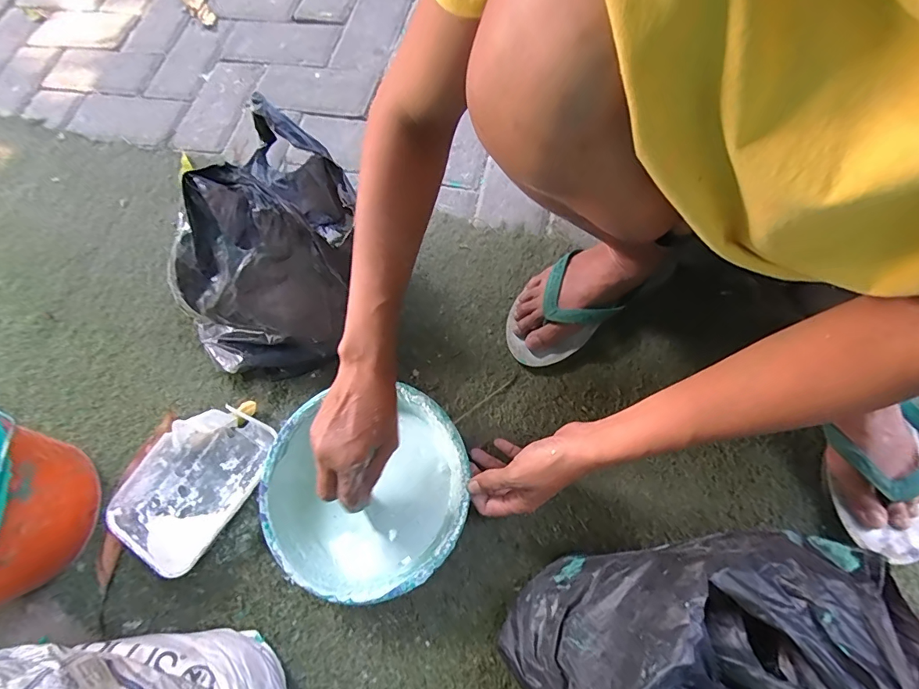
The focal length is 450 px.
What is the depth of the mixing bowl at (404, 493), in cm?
45.5
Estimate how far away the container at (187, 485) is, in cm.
48.0
